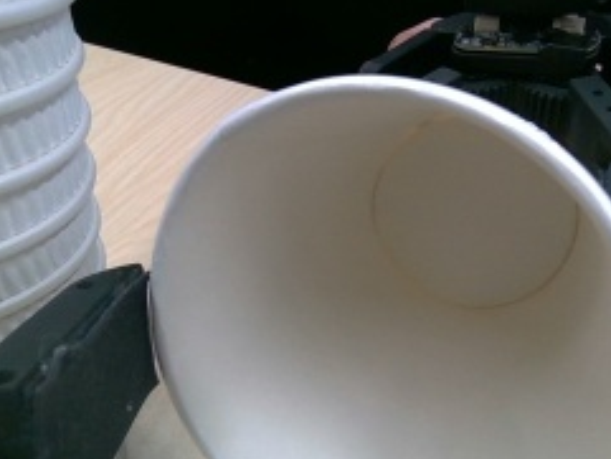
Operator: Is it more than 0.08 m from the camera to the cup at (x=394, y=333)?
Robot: Yes.
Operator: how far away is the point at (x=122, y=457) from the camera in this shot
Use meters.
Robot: About 0.207 m.
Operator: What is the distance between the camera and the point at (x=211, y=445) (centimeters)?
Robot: About 9.3 cm.
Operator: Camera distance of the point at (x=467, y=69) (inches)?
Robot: About 7.7 in.
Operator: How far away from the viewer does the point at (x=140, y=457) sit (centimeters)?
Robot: About 21.1 cm.
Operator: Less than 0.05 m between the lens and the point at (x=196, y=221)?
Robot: No.
